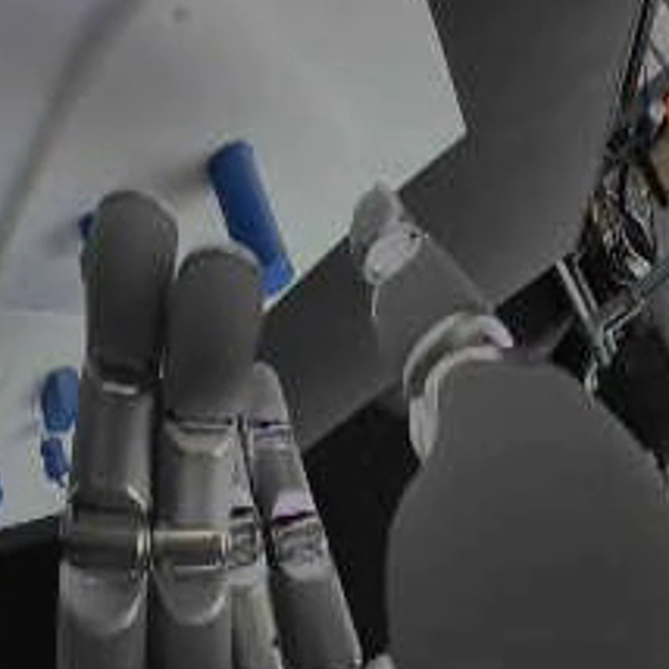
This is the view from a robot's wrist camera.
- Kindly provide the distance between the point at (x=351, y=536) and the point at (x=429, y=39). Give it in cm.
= 164.1
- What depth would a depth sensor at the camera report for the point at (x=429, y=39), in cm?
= 14.6
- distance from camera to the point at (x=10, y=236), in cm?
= 11.2
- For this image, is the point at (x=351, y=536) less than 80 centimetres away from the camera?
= no
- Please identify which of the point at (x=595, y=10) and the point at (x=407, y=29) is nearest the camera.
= point at (x=407, y=29)
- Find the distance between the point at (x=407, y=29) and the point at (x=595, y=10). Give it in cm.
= 11.7
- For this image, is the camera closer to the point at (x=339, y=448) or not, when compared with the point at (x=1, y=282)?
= no
